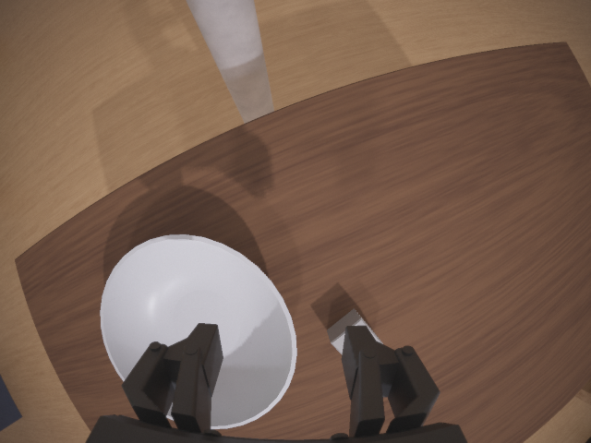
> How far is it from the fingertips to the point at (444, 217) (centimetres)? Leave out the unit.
18.3
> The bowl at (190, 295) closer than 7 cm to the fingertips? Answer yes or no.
No.
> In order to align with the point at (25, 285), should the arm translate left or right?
left
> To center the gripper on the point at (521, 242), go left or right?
right
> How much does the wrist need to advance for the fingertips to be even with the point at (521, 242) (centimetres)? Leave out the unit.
11.0
